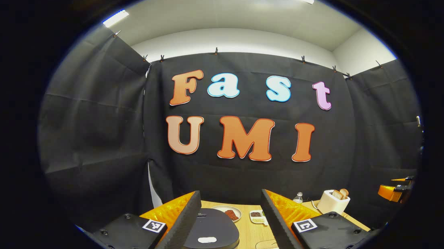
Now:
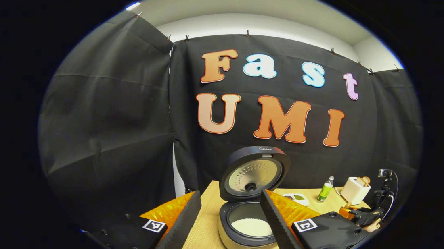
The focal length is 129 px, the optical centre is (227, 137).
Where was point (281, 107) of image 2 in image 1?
[243, 127]
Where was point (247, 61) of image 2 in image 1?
[212, 81]
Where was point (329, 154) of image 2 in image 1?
[300, 169]
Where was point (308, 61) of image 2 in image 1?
[274, 74]
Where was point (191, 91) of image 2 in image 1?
[162, 113]
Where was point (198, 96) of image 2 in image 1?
[168, 119]
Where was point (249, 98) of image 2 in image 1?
[212, 120]
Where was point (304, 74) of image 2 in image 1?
[268, 89]
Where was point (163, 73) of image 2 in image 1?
[138, 95]
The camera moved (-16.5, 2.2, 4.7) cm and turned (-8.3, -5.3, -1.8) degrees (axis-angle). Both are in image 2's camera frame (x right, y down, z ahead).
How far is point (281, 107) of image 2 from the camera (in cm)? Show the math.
Same point in image 1: (243, 127)
Lens distortion: too large to triangulate
Depth by eye ≈ 77.7 cm
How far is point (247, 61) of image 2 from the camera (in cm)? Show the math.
Same point in image 1: (212, 81)
Lens distortion: too large to triangulate
Depth by eye ≈ 77.8 cm
